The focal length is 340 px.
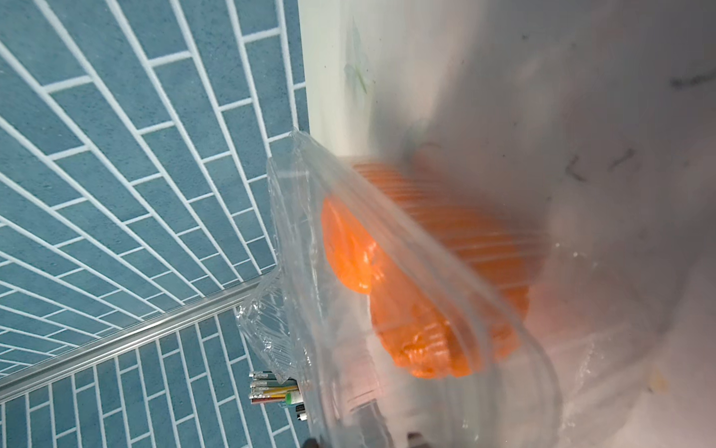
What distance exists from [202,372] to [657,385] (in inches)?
28.88

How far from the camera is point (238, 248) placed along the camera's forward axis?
0.605 metres

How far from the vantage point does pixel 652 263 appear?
0.078 metres

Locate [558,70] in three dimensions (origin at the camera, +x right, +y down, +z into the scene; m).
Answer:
(0.050, -0.035, 0.088)

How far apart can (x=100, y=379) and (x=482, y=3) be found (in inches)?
33.15

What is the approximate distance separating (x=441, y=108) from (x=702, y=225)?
92 mm

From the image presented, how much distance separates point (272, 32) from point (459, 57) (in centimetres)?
26.4

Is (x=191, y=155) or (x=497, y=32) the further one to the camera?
(x=191, y=155)

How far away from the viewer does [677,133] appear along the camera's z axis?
0.222 feet

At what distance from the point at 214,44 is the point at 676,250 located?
13.67 inches

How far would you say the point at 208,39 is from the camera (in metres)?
0.309

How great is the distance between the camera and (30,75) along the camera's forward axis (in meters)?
0.269

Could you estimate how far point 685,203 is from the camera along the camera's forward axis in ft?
0.227

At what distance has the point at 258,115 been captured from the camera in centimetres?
39.9

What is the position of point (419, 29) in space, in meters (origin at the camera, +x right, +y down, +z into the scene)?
(0.024, -0.070, 0.139)

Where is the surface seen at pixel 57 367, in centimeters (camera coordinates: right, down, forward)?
(-58.8, 26.3, 63.0)

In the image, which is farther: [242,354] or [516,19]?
[242,354]

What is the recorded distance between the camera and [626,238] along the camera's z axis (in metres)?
0.083

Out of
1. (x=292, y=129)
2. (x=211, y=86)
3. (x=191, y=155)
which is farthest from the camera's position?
(x=292, y=129)

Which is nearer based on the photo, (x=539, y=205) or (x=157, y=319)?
(x=539, y=205)

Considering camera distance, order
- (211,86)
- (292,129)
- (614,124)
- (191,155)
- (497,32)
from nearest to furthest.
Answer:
(614,124), (497,32), (211,86), (191,155), (292,129)

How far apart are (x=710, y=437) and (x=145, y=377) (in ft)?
2.630

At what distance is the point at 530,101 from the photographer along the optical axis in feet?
0.323
